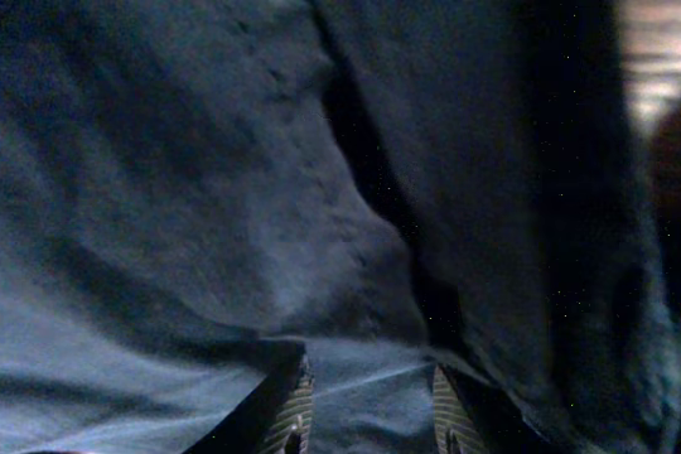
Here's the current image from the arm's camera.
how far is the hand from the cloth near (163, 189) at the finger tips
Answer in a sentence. From the fingertips, the distance to the cloth near (163, 189) comes to 60 millimeters.
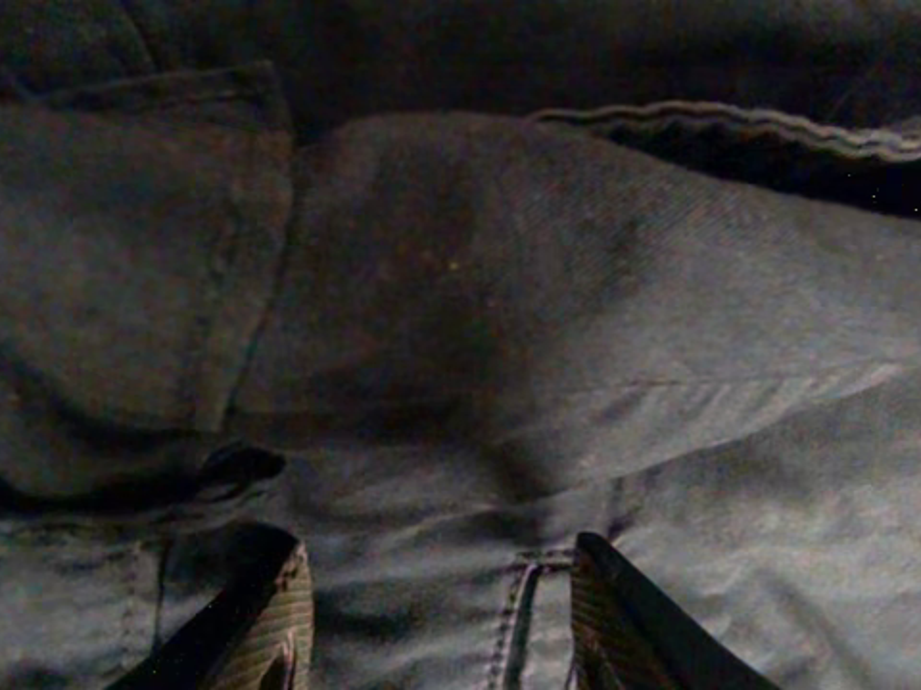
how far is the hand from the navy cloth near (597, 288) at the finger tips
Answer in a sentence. From the fingertips, the distance to the navy cloth near (597, 288) comes to 48 millimeters.
